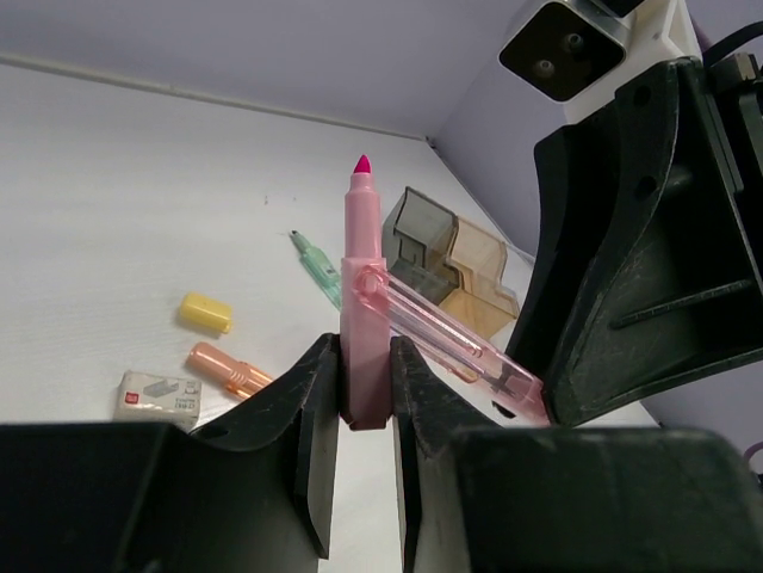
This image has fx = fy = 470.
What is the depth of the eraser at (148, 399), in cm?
29.8
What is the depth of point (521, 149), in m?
0.864
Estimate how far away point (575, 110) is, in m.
0.207
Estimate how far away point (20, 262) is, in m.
0.343
